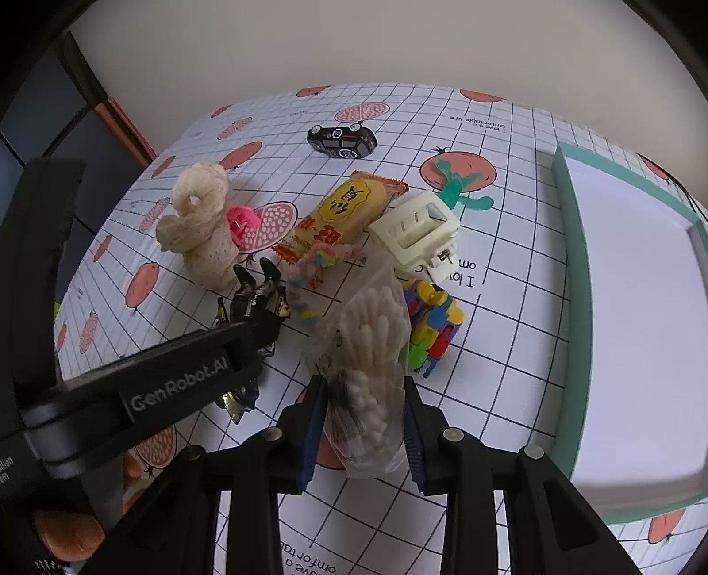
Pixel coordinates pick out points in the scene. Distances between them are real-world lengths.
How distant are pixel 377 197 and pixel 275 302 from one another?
101 mm

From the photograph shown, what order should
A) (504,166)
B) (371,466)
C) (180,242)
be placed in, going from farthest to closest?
(504,166) → (180,242) → (371,466)

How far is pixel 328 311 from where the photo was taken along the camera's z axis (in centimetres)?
17.7

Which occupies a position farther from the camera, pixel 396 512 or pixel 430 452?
pixel 396 512

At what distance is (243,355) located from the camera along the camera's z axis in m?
0.08

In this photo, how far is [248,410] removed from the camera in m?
0.15

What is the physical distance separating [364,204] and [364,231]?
0.070 feet

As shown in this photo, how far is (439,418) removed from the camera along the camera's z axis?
8.5 cm

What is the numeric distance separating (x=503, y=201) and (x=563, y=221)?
5.4 cm

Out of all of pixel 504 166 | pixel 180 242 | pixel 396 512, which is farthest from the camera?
pixel 504 166

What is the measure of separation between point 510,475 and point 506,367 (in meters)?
0.09

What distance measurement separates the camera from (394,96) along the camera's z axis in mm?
296

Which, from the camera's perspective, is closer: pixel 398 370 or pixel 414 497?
pixel 398 370

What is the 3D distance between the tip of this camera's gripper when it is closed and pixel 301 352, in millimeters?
57

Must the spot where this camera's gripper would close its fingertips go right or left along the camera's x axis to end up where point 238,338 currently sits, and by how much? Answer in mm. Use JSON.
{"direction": "left", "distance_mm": 41}

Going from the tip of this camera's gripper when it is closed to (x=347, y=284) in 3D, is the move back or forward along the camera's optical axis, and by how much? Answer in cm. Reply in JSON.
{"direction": "forward", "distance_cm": 5.3}

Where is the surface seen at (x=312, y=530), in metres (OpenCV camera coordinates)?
(-0.028, 0.130, 0.122)

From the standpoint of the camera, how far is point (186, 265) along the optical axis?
0.627ft

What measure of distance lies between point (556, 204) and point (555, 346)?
0.421ft

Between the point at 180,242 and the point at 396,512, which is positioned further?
the point at 180,242

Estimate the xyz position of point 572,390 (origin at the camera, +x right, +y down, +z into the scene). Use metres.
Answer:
(0.118, 0.043, 0.112)

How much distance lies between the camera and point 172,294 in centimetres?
22.5

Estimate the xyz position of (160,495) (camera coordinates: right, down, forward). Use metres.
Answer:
(-0.051, 0.047, 0.044)

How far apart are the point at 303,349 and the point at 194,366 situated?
0.10 metres

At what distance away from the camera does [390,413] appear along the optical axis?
9.7 centimetres

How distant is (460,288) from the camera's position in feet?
0.54

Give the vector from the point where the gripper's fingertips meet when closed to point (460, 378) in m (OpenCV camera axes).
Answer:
(0.056, 0.001, 0.013)
